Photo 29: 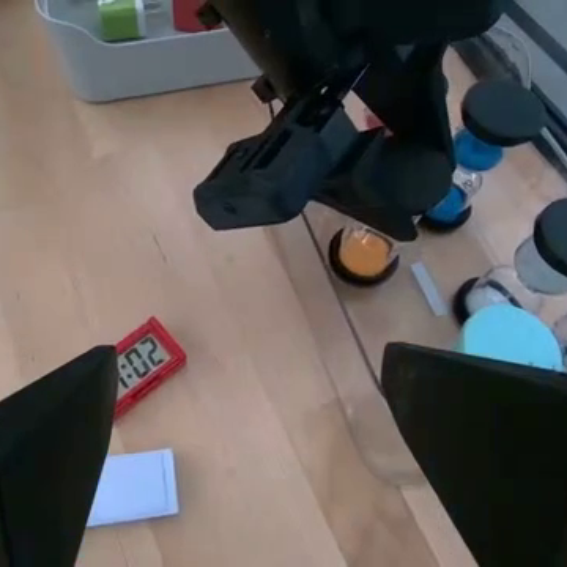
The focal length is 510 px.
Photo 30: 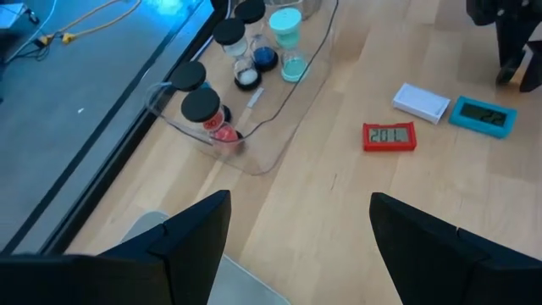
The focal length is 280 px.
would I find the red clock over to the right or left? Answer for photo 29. left
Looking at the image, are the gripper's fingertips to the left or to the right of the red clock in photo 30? left
